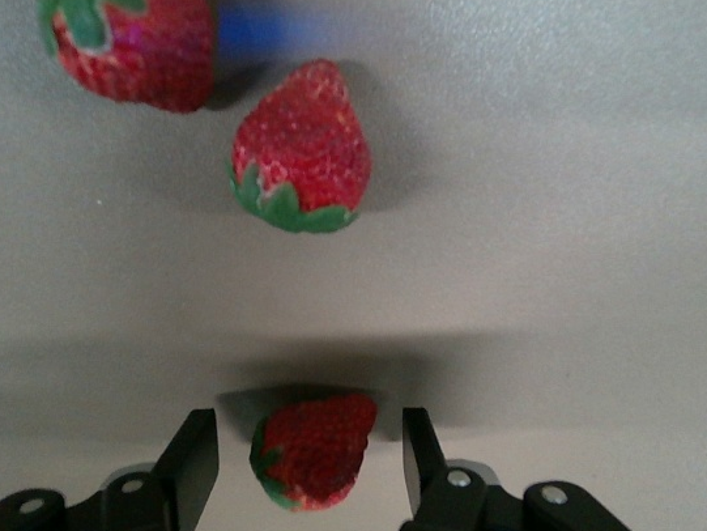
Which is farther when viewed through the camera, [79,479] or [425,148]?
[79,479]

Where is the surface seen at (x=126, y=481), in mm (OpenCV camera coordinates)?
(-52, 49, 115)

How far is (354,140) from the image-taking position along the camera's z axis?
0.10 m

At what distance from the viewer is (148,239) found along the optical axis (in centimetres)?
13.3

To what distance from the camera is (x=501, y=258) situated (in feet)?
0.46

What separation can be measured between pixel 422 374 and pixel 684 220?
83mm

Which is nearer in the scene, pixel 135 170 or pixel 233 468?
pixel 135 170

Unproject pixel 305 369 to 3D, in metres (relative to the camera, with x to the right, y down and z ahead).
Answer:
(-0.015, 0.031, 0.153)

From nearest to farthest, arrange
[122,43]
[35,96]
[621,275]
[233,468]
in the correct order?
1. [122,43]
2. [35,96]
3. [621,275]
4. [233,468]

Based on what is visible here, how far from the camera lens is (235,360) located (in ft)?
0.50

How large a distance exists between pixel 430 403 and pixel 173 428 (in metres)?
0.08

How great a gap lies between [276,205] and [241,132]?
0.02m

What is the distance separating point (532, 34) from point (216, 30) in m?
0.07

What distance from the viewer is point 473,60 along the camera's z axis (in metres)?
0.12

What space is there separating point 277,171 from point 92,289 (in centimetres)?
7.5

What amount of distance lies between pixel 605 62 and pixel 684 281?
0.07 meters

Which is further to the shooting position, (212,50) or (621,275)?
(621,275)

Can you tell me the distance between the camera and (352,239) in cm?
13.5

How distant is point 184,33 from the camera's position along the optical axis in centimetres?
9.2

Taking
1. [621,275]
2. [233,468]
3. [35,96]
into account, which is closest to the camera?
[35,96]

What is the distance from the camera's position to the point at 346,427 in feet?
0.47

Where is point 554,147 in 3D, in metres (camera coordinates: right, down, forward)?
(0.050, -0.029, 0.126)

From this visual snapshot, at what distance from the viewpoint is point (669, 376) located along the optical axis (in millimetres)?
159
